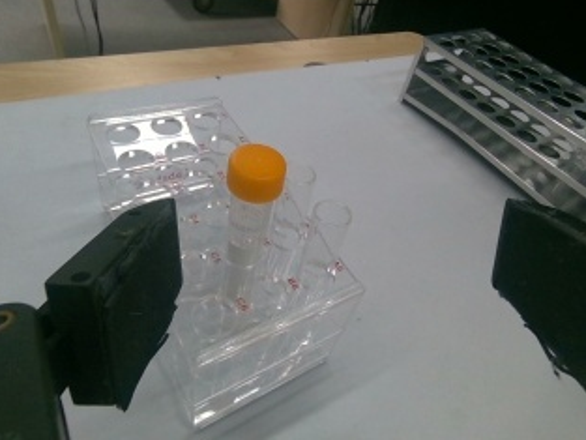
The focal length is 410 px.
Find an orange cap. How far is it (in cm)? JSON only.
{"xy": [255, 167], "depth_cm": 14.1}
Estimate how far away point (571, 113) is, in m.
0.337
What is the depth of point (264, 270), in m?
0.176
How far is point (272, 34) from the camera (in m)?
2.120
